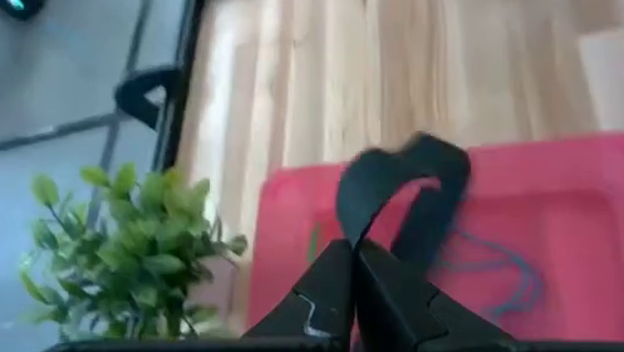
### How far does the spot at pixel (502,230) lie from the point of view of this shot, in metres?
0.292 metres

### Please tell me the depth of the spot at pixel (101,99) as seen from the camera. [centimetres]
225.1 centimetres

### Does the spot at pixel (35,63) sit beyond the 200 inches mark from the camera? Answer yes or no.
no

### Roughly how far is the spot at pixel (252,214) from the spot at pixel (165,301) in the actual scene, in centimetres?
13.0 centimetres

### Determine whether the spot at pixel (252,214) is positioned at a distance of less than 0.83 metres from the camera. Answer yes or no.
yes

